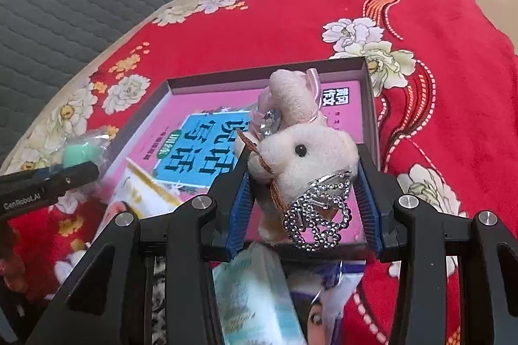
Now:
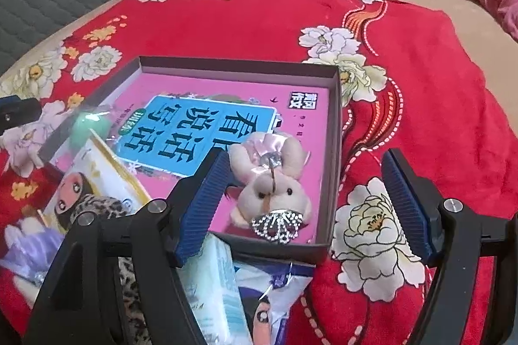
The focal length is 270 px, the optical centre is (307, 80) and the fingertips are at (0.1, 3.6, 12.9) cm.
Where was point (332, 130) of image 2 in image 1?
[367, 122]
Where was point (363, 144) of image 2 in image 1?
[400, 131]
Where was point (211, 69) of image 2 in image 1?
[240, 81]
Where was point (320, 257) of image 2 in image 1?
[369, 253]
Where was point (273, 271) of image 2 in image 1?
[323, 272]
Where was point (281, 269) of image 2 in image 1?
[331, 269]
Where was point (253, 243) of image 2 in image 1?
[300, 248]
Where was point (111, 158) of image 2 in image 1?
[151, 183]
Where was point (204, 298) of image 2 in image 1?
[256, 307]
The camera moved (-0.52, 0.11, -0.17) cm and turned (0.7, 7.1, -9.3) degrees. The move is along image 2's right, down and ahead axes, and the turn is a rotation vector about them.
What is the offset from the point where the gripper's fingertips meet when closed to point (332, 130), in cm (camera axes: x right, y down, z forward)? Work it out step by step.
Same point in image 1: (367, 122)
Lens distortion: small
Corrected for the turn = (367, 122) rotated by (-0.7, -7.1, 9.3) degrees = (325, 131)
Disparity in x = 325 − 332 = -7 px, too small to triangulate
Depth by eye ≈ 26.6 cm
Right of the camera = (x − centre x) × depth / focal length = (332 − 307) × 26.6 / 270 = 2.5 cm
Down from the camera = (y − centre y) × depth / focal length = (130 − 80) × 26.6 / 270 = 4.9 cm
Offset = (right, down, depth) − fingertips = (2.5, 4.9, 26.6) − (0.1, 3.6, 12.9) = (2.4, 1.3, 13.7) cm
Between the fingers? no
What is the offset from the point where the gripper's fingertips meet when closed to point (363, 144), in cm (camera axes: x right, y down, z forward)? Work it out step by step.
Same point in image 1: (400, 131)
Lens distortion: small
Corrected for the turn = (400, 131) rotated by (-0.7, -7.1, 9.3) degrees = (355, 144)
Disparity in x = 355 − 363 = -8 px, too small to triangulate
Depth by eye ≈ 25.1 cm
Right of the camera ≈ 5.3 cm
Down from the camera ≈ 6.1 cm
Offset = (right, down, depth) − fingertips = (5.3, 6.1, 25.1) − (0.1, 3.6, 12.9) = (5.2, 2.5, 12.2) cm
Between the fingers? no
